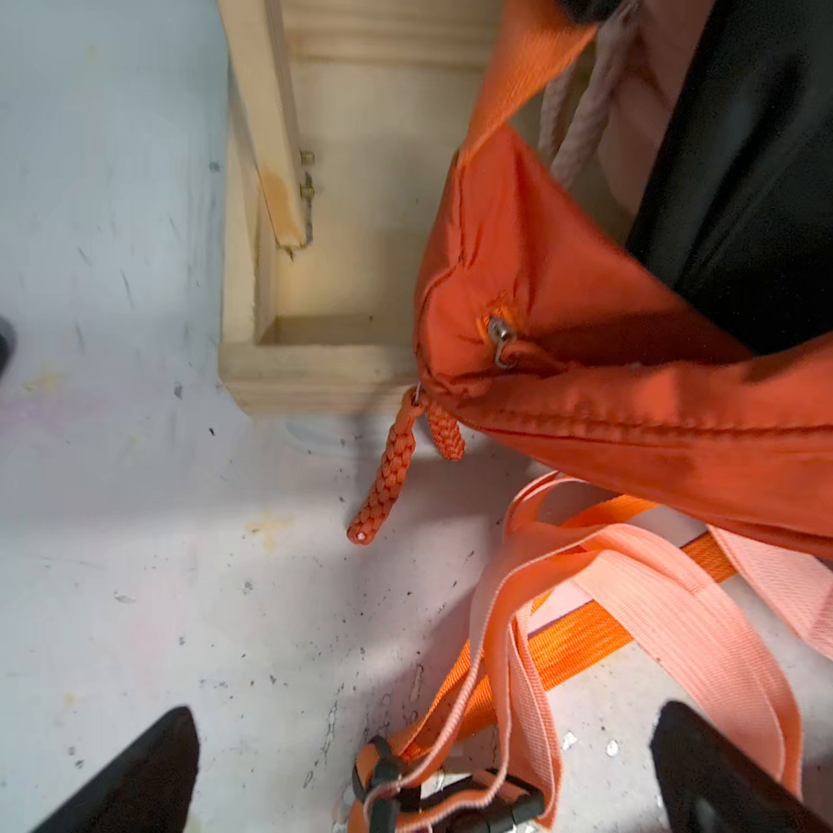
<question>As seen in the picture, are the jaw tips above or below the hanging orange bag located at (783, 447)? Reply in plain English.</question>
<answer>In the picture, the jaw tips are below the hanging orange bag located at (783, 447).</answer>
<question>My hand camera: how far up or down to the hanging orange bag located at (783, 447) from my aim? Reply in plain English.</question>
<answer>The hanging orange bag located at (783, 447) is 0.035 meters up.</answer>
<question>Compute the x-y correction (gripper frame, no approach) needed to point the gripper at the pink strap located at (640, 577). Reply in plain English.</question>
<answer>The alignment correction needed for the pink strap located at (640, 577) in the gripper's frame is 0.106 meters right and 0.070 meters down.</answer>
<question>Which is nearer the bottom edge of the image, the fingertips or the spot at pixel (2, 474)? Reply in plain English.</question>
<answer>The fingertips are closer to the bottom edge than the spot at pixel (2, 474).</answer>
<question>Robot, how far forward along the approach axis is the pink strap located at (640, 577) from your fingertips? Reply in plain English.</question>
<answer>About 0.116 meters along the axis.</answer>
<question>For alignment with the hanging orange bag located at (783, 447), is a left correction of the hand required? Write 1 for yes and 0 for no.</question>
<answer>0</answer>
